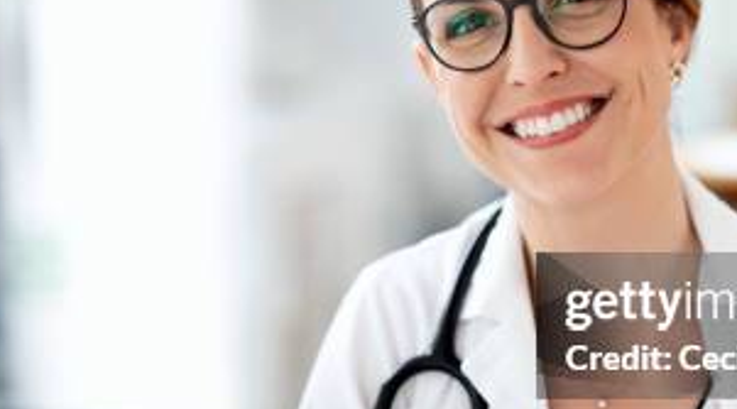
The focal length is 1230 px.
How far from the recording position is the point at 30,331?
309 centimetres

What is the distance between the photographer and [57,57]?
2.83m

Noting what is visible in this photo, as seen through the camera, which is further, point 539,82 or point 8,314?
point 8,314

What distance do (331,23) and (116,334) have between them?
0.97 metres

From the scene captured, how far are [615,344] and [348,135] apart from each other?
243 centimetres

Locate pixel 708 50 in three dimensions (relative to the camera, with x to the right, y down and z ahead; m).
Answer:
(0.89, -0.40, 3.18)

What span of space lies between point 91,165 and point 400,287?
1.97m

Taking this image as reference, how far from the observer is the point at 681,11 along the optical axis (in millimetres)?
864

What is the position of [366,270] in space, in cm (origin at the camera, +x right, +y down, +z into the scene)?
(0, 5, 101)

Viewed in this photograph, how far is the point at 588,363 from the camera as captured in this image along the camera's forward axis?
36.4 inches

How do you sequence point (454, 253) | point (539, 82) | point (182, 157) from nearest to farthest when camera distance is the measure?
1. point (539, 82)
2. point (454, 253)
3. point (182, 157)

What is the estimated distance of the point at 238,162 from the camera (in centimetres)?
281

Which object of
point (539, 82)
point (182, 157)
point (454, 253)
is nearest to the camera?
point (539, 82)

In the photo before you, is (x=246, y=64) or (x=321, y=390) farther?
(x=246, y=64)

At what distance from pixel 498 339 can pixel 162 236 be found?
1956mm

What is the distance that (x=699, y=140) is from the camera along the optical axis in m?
1.88

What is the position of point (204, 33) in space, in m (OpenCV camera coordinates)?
(-0.36, -0.38, 2.73)

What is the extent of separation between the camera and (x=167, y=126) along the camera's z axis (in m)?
2.76

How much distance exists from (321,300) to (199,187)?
1.39 ft

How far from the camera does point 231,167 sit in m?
2.79

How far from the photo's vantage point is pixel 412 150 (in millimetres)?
3447

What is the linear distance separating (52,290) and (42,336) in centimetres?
15

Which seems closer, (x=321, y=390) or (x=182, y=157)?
(x=321, y=390)
